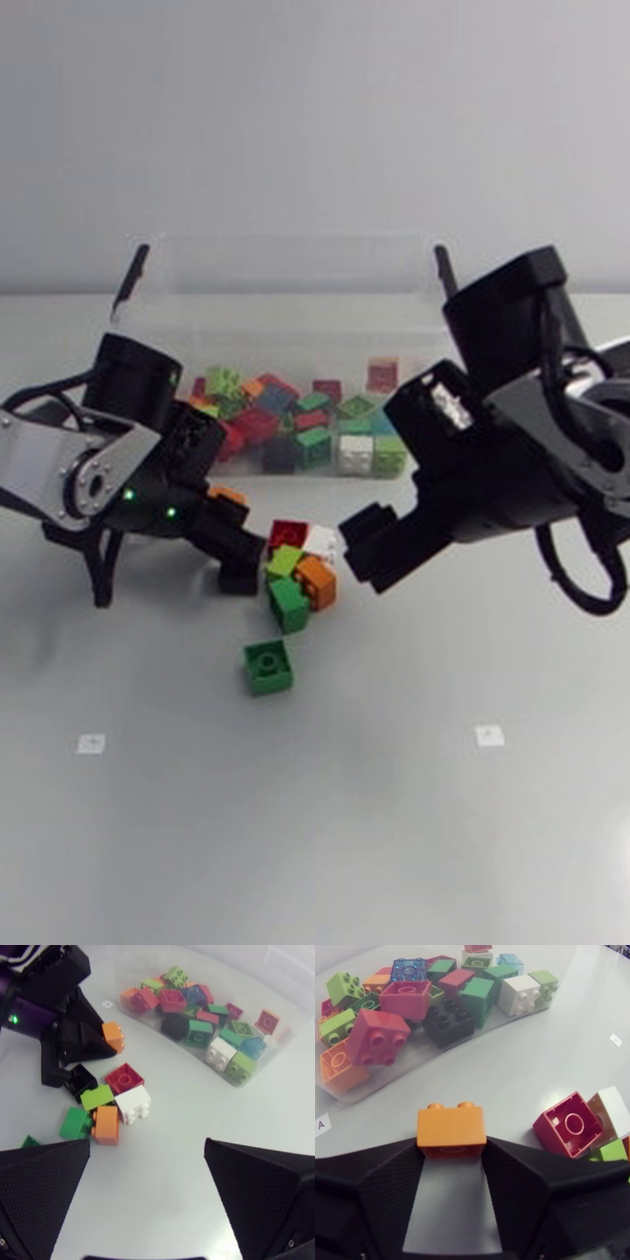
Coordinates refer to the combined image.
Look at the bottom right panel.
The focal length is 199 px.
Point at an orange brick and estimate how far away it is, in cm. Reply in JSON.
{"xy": [453, 1127], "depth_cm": 9.3}
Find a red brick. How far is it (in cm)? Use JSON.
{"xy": [571, 1124], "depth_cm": 10.1}
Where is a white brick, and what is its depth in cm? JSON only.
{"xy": [611, 1111], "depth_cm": 8.8}
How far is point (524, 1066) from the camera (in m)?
0.14
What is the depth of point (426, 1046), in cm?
13.3
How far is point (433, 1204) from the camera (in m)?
0.10
